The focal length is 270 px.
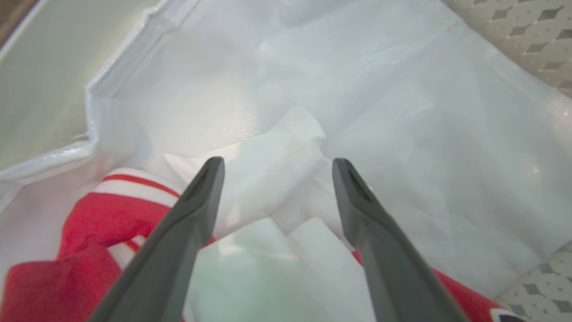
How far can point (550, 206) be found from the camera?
0.473 ft

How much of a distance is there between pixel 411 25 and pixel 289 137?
0.330 ft

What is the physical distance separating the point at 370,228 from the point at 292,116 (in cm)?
10.1

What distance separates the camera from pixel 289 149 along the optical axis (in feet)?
0.516

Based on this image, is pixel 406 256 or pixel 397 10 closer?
pixel 406 256

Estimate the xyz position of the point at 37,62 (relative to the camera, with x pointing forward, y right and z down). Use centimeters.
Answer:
(20.6, -21.0, -8.3)

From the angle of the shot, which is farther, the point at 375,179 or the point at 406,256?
the point at 375,179

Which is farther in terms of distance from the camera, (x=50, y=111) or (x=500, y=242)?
(x=50, y=111)

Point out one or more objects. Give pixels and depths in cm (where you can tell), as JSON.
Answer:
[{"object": "clothing", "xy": [100, 220]}, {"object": "perforated basket wall", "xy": [551, 27], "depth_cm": 12.5}]

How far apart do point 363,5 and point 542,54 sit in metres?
0.096

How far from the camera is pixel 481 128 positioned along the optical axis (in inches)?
6.20

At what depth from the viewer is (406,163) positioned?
0.169 m

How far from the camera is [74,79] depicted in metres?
0.209

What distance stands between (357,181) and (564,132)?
0.439 ft

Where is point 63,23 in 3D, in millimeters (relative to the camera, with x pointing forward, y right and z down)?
(207, -188, -116)

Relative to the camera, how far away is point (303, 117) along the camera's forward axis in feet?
0.539

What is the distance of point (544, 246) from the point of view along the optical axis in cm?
14.4

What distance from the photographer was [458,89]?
16.1cm
